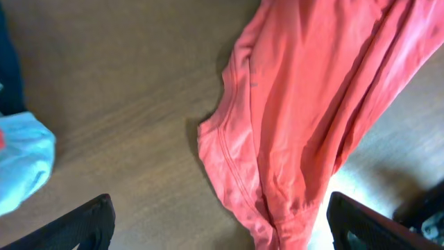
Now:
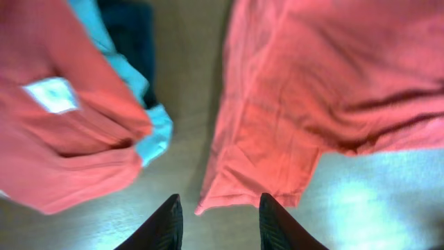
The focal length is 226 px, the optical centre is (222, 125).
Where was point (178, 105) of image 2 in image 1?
[64, 115]
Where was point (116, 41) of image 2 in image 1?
out of view
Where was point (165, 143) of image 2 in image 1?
[48, 164]
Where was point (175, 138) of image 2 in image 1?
[65, 159]
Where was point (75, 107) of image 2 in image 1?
out of view
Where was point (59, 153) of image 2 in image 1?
out of view
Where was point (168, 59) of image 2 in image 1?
[38, 63]
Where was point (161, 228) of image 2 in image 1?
on the gripper
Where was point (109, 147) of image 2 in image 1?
out of view
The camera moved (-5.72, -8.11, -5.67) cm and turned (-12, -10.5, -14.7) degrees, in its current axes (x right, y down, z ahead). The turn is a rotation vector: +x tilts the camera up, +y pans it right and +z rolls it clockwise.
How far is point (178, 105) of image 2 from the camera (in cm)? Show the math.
Match in image 1: (64, 115)
Lens distortion: small
Without the rotation = (64, 115) rotated by (12, 10.5, 14.7) degrees = (126, 37)
Shift in y = 37 − 105 = -68 px
Pixels from centre = 37 − 125 = -88 px
Depth = (focal length × move down − pixels from centre × move ahead) / shift = (226 × (-8.11) − (-88) × (-5.67)) / (-68) = (-1832.86 − 498.96) / (-68) = -2331.82 / (-68) = 34.3 cm
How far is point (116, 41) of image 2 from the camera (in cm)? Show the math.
Match in image 1: out of view, so can't triangulate
Depth by eye ≈ 28.6 cm
